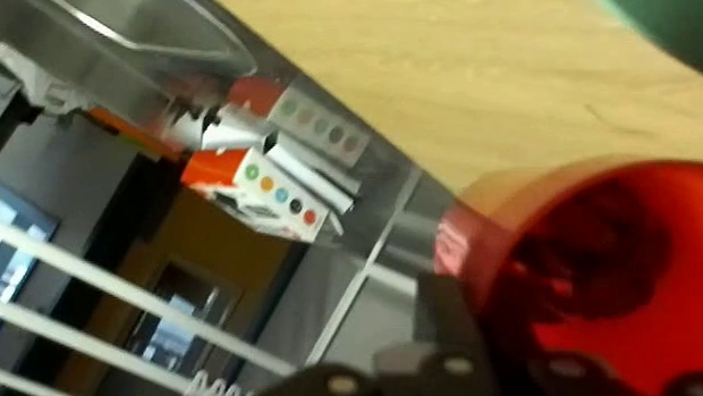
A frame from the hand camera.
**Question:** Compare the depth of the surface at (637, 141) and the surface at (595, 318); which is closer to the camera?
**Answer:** surface at (595, 318)

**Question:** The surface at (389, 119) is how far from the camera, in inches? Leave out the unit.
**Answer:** 27.3

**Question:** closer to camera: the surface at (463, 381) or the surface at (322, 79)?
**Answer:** surface at (463, 381)

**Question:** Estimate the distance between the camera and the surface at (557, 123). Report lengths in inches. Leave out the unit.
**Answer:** 20.6

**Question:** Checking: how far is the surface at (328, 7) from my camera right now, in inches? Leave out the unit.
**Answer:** 20.6

